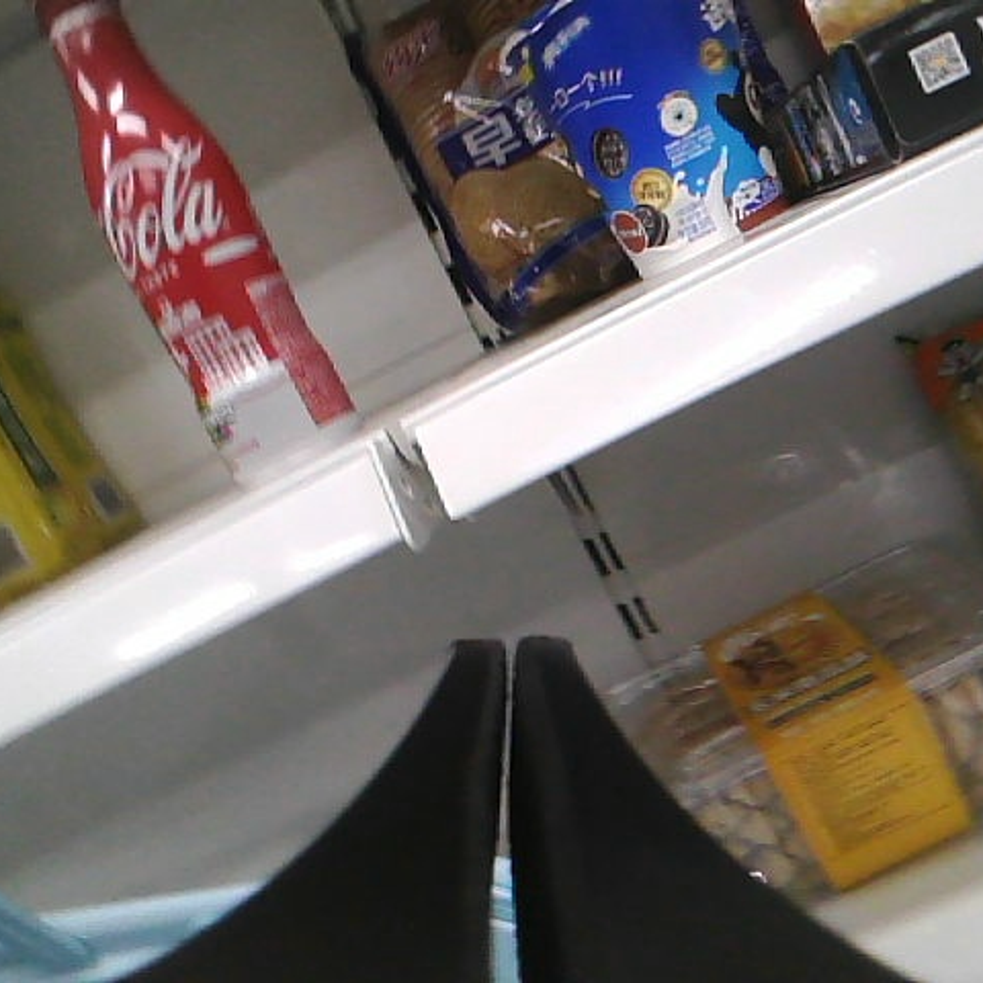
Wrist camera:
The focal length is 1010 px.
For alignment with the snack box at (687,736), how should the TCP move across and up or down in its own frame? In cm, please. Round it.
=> Move the gripper 9 centimetres to the right and 24 centimetres down.
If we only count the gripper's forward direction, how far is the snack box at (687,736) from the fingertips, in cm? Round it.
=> Around 32 centimetres forward.
